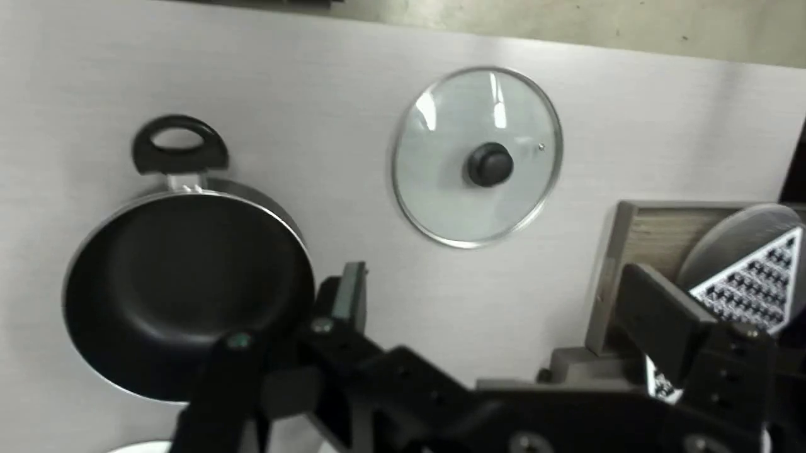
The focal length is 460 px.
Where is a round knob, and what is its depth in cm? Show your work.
Position in the image: (491, 164)
Opposite edges: (468, 175), (509, 154)
Apparent span = √((509 - 468)² + (175 - 154)²) = 46 px
Real span ≈ 5.9 cm
Depth = focal length · real span / apparent span = 460 · 5.9 / 46 = 59.0 cm
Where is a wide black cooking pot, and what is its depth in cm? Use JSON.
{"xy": [191, 271], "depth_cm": 57.0}
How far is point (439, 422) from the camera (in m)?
0.079
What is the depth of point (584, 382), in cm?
75.7
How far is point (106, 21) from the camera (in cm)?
47.5
